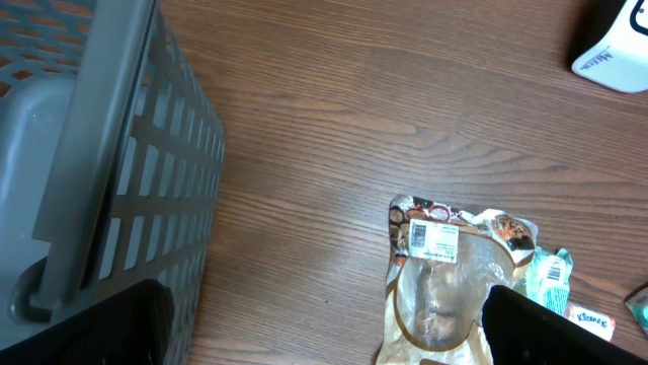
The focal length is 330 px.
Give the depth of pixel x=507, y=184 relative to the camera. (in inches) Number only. 15.0
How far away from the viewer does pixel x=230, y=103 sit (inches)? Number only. 15.1
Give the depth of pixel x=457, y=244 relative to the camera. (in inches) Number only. 13.0
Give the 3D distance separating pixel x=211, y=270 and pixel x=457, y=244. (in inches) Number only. 10.5
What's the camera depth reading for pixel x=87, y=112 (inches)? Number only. 4.1
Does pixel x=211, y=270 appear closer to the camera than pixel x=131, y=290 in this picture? no
